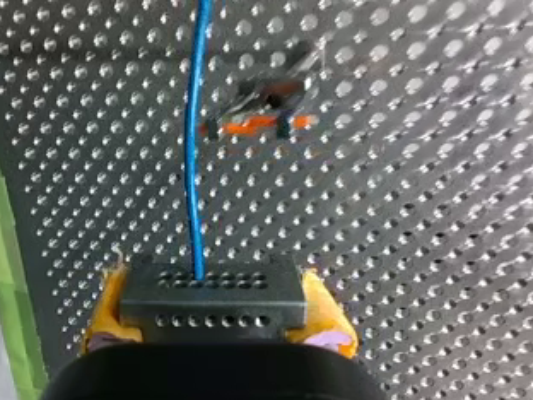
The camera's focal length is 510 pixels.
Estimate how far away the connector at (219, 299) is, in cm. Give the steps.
True span ≈ 4.0 cm
Opposite edges: (122, 298), (304, 301)
Apparent span = √((304 - 122)² + (301 - 298)²) = 182 px
Depth = focal length × true span / apparent span = 510 × 4.0 / 182 = 11.2 cm
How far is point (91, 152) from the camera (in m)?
0.390
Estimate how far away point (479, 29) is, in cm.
28.3
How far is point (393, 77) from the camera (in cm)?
30.6
